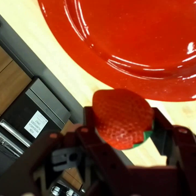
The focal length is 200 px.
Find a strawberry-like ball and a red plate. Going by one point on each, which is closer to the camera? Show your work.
Strawberry-like ball: pixel (121, 116), depth: about 14.1 cm
Red plate: pixel (156, 40), depth: about 24.2 cm
Compare the depths: 14.1 < 24.2
Closer: strawberry-like ball
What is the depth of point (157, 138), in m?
0.147
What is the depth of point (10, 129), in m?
2.292
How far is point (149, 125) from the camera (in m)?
0.143
